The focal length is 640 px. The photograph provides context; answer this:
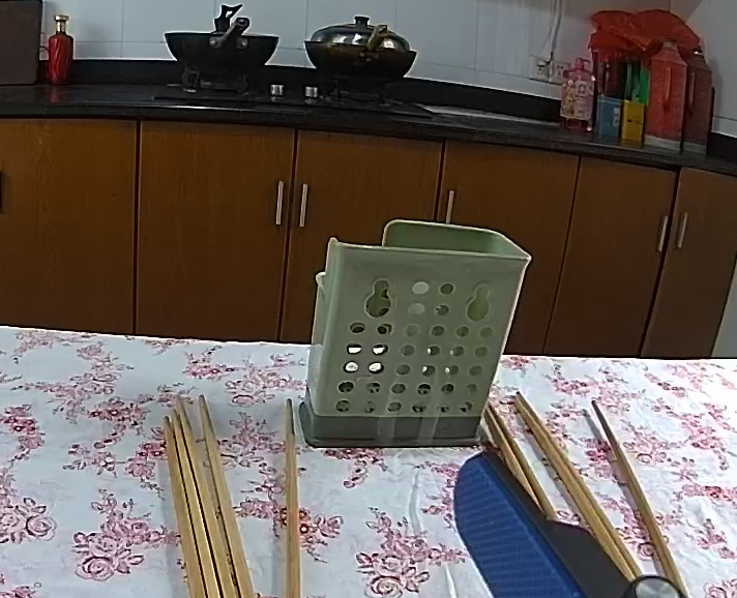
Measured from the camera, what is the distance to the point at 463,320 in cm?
40.9

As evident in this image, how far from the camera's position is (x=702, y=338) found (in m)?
2.003

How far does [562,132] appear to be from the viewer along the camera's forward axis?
5.988ft

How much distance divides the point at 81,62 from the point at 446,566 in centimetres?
193.4

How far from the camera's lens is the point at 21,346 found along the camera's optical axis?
1.510ft

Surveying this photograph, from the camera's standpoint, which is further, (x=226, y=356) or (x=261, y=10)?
(x=261, y=10)

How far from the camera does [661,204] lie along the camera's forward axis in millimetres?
1779

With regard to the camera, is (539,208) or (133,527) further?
(539,208)

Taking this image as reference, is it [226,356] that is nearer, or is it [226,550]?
[226,550]

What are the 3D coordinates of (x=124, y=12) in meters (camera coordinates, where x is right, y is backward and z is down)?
(-0.723, -1.755, -0.908)

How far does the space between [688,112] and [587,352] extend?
0.885 metres

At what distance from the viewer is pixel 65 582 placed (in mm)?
259

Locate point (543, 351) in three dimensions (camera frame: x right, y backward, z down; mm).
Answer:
(530, -1856, 153)

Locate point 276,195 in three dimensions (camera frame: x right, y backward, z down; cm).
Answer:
(-21.7, -151.4, -25.0)

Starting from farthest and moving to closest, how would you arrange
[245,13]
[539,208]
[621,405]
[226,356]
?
[245,13] → [539,208] → [621,405] → [226,356]

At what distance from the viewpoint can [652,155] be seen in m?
1.728

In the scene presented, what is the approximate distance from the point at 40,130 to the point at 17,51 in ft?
1.918

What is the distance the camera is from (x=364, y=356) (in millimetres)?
403

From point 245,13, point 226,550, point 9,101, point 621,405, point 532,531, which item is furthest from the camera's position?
point 245,13

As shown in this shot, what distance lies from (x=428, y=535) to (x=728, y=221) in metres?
1.952

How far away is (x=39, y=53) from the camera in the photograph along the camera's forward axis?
1685 mm

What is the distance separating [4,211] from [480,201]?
120.7cm

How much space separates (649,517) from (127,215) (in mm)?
1355
